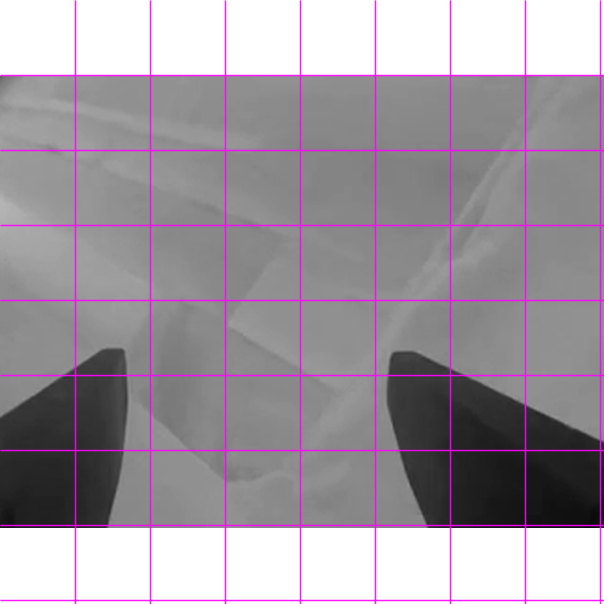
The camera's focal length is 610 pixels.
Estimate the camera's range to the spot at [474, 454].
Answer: 83 millimeters
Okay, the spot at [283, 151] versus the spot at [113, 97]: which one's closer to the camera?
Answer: The spot at [283, 151]
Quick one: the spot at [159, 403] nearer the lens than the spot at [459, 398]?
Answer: No
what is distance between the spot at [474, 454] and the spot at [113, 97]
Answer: 419 millimeters
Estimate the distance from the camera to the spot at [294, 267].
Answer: 248 millimeters
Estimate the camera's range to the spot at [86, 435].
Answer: 77 millimeters
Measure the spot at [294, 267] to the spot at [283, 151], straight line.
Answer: 73 millimeters
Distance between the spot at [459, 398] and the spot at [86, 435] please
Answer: 51 millimeters
